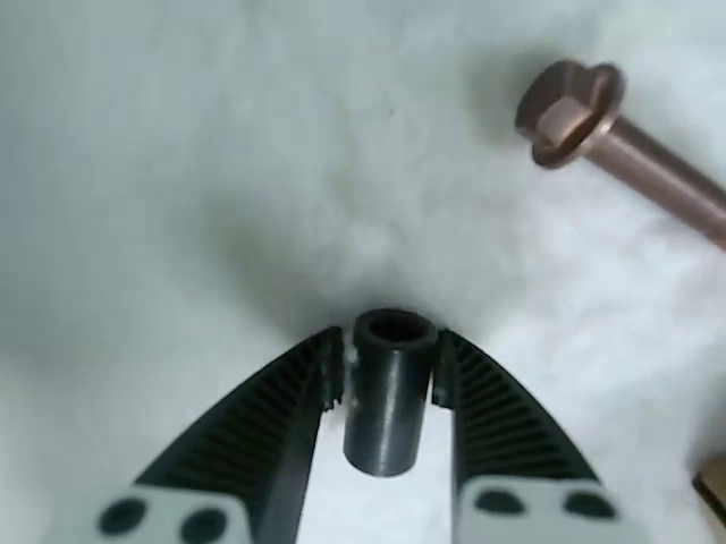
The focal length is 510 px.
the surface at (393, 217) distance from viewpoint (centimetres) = 12.7
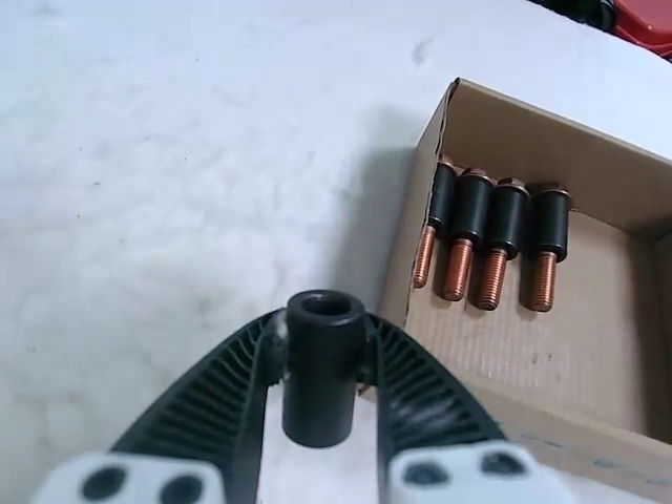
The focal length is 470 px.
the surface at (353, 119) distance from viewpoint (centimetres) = 27.0
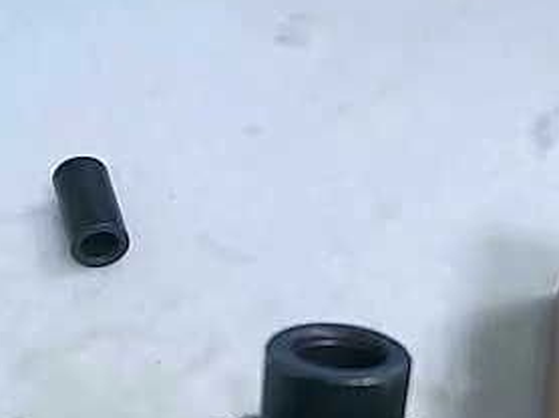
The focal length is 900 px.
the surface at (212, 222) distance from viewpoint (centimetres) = 30.1
